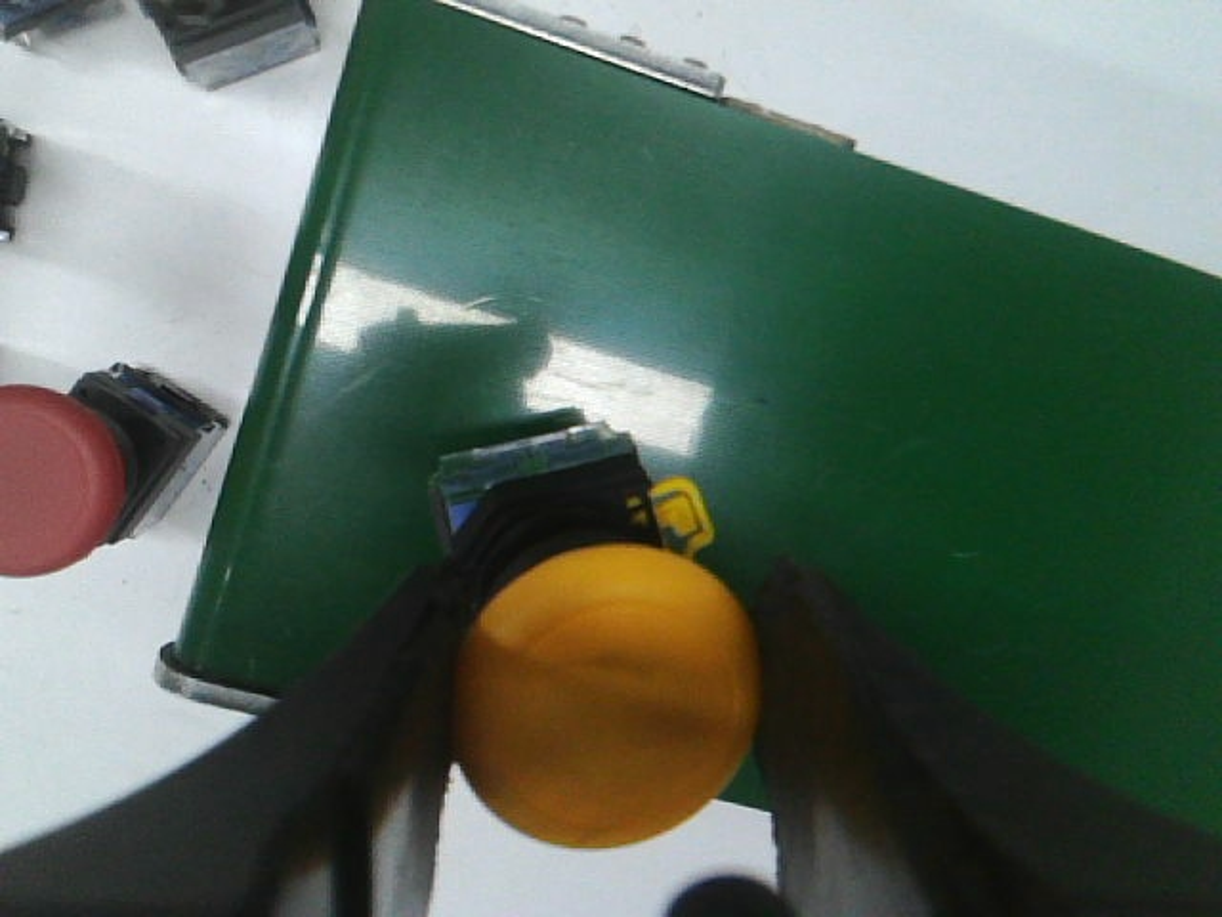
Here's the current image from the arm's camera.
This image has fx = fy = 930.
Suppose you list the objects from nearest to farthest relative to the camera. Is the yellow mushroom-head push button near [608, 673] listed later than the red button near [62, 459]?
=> no
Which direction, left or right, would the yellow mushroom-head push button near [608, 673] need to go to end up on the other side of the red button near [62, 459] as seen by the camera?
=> left
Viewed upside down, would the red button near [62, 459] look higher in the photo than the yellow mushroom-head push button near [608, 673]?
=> no
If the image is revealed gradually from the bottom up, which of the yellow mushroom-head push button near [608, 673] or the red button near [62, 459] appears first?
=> the yellow mushroom-head push button
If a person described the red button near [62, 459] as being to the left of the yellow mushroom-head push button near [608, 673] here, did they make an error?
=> no
